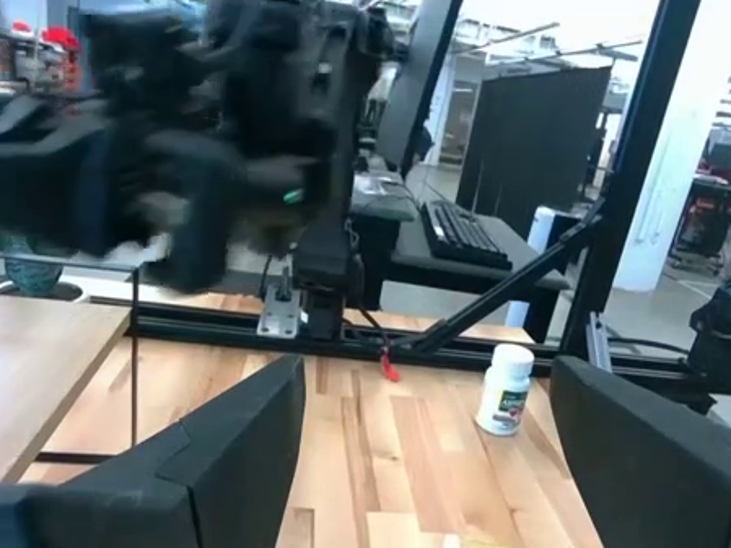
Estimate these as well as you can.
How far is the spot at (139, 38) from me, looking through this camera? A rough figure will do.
Approx. 24 centimeters

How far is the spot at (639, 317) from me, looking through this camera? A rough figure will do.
Approx. 324 centimeters

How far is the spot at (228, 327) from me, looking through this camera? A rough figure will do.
Approx. 70 centimeters

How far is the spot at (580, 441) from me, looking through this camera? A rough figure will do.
Approx. 9 centimeters

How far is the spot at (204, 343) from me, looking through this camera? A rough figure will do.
Approx. 67 centimeters

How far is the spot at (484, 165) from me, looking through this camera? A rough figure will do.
Approx. 424 centimeters

